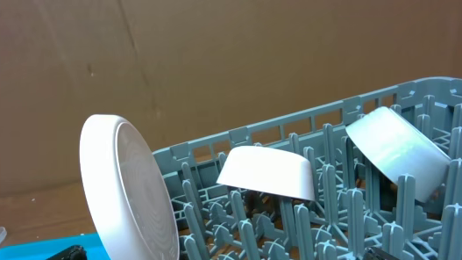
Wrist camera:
Considering only width, is the small white cup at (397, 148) narrow enough to pass between fingers opened to 5 in?
yep

Assuming the camera doesn't move, which way should the small white cup be pushed sideways so it sits in the horizontal centre of the image?
left

